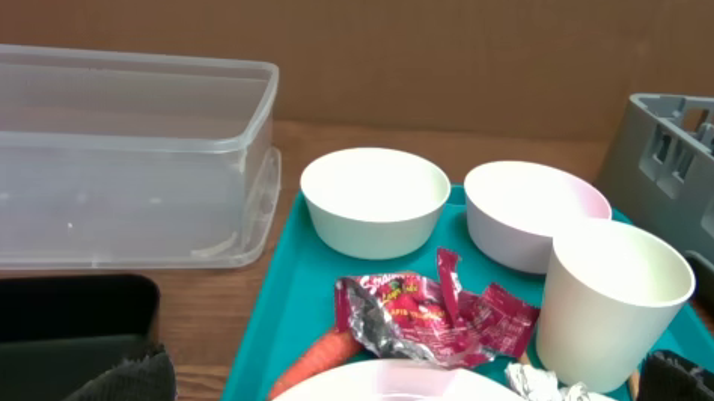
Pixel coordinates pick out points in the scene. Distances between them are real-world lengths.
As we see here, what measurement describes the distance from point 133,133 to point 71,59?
79 mm

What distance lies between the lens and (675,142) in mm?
390

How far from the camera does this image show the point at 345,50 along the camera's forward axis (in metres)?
0.571

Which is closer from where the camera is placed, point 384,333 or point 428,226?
point 384,333

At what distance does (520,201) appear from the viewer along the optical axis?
429 millimetres

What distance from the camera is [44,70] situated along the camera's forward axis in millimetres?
456

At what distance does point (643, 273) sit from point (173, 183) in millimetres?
298

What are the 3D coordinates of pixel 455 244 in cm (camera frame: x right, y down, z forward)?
(8.3, 3.7, 40.5)

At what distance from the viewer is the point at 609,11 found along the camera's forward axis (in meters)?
0.529

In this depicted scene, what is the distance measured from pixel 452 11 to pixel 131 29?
36.1 cm

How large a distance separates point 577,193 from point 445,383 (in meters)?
0.228

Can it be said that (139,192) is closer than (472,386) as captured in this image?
No

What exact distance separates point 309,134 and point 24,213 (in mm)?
304

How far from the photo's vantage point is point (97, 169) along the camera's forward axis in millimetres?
318

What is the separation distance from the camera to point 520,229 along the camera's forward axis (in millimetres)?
341

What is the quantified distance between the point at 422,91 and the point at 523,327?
1.195 feet

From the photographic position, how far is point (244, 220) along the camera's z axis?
1.170 ft

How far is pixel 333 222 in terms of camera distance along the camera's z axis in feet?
1.168

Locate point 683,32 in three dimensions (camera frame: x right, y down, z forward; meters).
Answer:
(0.384, -0.199, 0.535)

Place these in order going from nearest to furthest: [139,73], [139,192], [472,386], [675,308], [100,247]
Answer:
[675,308] < [472,386] < [139,192] < [100,247] < [139,73]

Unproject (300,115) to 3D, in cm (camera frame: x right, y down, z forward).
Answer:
(-6.8, -10.5, 61.5)

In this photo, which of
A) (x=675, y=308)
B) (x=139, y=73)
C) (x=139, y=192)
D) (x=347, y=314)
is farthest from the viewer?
(x=139, y=73)

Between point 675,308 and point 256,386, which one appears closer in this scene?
point 675,308
